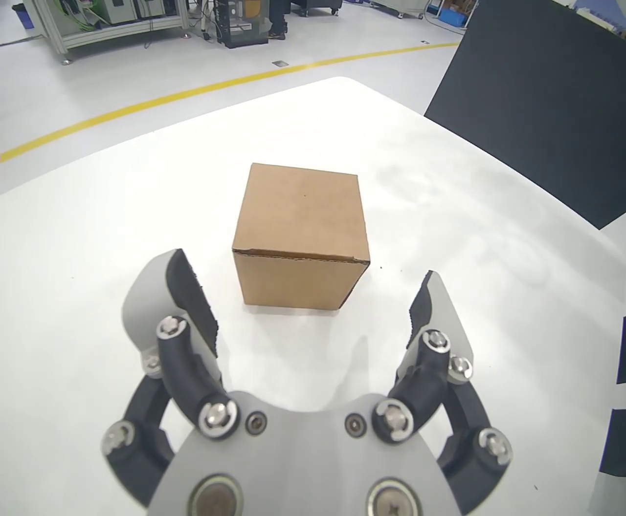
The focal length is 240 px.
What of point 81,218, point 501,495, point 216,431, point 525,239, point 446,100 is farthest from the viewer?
point 446,100

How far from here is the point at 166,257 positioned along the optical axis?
0.094 metres

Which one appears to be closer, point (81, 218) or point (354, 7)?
point (81, 218)

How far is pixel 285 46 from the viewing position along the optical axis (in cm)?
233.0

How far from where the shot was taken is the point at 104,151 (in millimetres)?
282

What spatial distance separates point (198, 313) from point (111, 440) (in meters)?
0.047

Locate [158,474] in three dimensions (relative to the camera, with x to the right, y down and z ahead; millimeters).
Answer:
(-39, 57, 57)

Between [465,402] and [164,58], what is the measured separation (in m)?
2.824

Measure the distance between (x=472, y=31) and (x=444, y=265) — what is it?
35.77 inches

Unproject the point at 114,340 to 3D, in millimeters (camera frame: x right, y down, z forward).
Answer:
(-148, 62, 173)

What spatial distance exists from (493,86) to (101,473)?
114.9 cm

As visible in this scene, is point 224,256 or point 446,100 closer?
point 224,256

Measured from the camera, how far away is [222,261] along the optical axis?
0.729 feet

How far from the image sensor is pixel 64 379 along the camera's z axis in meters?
0.154

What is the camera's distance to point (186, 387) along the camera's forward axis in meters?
0.065

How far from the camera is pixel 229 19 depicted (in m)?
1.966

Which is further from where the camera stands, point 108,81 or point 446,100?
point 108,81

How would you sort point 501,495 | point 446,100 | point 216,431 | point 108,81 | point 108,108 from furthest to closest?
point 108,81, point 108,108, point 446,100, point 501,495, point 216,431

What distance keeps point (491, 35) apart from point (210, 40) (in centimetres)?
263.3

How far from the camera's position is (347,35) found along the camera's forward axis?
283.1cm

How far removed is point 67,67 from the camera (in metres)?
1.675

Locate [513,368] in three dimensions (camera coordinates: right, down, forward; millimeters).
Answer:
(185, 96, 195)

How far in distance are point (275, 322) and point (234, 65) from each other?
8.276ft
